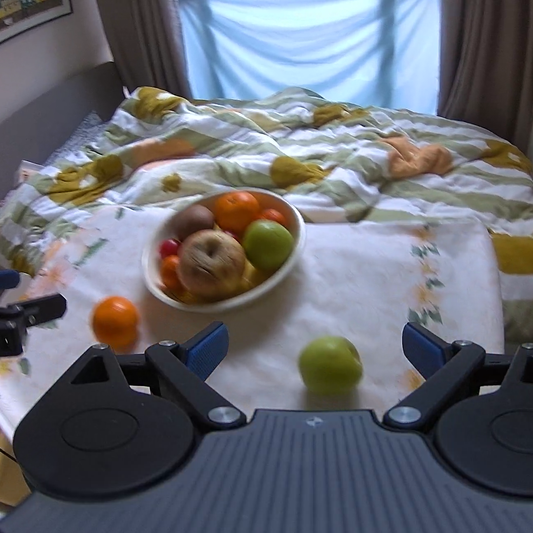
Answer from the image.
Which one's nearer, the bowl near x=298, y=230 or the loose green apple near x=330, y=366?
loose green apple
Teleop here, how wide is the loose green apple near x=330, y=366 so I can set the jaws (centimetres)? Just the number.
4.8
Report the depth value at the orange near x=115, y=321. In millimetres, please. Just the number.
256
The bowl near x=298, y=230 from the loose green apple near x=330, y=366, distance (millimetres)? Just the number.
164
